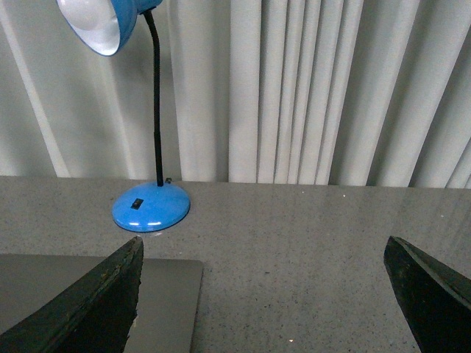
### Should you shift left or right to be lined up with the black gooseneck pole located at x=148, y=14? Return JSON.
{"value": "left"}

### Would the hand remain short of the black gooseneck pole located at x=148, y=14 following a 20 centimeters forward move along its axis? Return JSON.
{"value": true}

